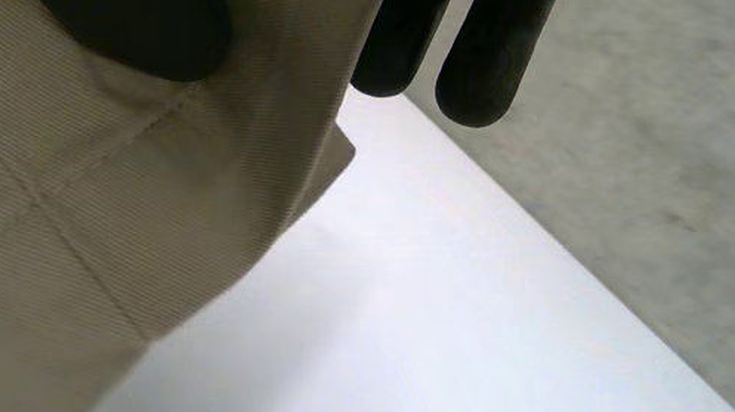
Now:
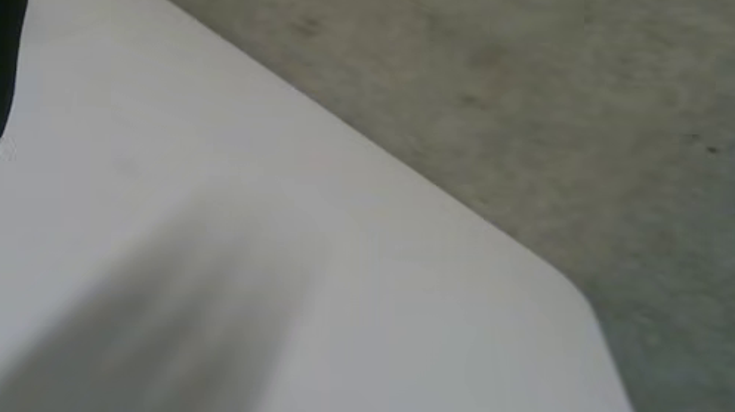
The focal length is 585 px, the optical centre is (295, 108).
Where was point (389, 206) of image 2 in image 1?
[564, 312]
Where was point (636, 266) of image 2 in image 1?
out of view
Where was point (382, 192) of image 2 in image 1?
[557, 296]
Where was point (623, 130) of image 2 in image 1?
out of view
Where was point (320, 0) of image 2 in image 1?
[521, 88]
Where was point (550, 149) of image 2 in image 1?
out of view
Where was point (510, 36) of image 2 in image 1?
[733, 159]
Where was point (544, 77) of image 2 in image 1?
out of view
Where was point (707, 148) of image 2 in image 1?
out of view
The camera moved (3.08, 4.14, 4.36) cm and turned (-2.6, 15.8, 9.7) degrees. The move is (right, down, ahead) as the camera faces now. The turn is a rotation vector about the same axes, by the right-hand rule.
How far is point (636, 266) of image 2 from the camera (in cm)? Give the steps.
Same point in image 1: out of view, so can't triangulate
Depth ≈ 66.3 cm
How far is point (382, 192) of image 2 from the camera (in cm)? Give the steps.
Same point in image 1: (557, 296)
Lens distortion: small
Without the rotation = (557, 296) rotated by (2.6, -15.8, -9.7) degrees = (402, 224)
Shift in y = 224 - 192 = 32 px
Pixels from centre = 224 - 108 = 116 px
Depth = (focal length × move down - pixels from centre × move ahead) / shift = (585 × 4.14 - 116 × 4.36) / 32 = (2421.9 - 505.76) / 32 = 1916.14 / 32 = 59.9 cm
